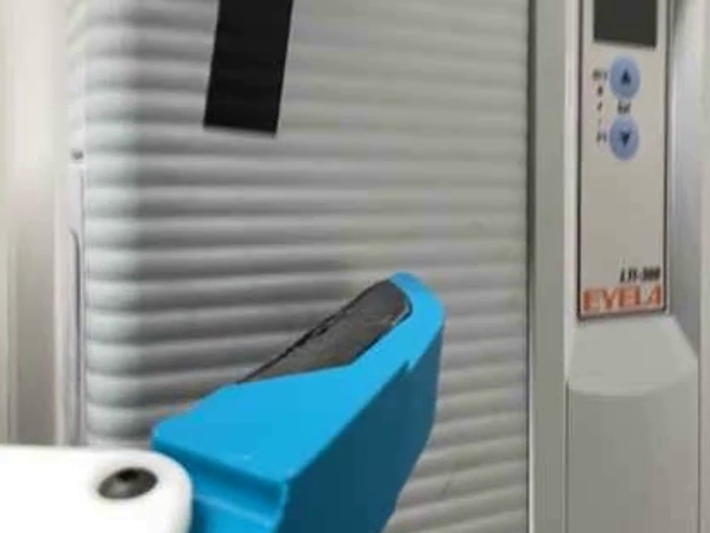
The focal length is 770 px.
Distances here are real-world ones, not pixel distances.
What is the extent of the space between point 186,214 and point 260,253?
20 millimetres

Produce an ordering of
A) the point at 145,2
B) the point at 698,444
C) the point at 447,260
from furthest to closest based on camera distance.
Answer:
the point at 698,444, the point at 447,260, the point at 145,2

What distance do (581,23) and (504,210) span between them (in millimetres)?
62

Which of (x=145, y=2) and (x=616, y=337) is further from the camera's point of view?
(x=616, y=337)

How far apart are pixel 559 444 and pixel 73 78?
0.162 metres

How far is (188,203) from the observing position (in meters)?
0.175

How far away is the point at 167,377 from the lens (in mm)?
177

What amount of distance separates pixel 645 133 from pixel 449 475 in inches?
4.65

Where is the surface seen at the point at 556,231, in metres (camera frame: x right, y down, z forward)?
(0.057, -0.010, 0.218)

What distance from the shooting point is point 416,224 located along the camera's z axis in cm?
20.1

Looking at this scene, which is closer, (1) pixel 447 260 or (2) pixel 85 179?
(2) pixel 85 179

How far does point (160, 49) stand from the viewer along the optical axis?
16.8cm

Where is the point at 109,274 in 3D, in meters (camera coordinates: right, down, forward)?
(-0.054, 0.002, 0.171)

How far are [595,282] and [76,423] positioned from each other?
0.484 ft

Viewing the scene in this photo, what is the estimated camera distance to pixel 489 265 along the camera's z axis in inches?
8.33

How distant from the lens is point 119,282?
0.562 ft

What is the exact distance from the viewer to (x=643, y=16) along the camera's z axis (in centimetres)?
23.1

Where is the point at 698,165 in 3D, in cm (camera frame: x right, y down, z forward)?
(10.8, -3.1, 24.0)

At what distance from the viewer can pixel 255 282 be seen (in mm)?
183

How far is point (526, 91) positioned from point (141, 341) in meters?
0.121

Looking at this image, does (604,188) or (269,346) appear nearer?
(269,346)

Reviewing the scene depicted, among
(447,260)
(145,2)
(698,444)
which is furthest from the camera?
(698,444)

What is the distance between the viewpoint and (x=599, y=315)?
0.232m
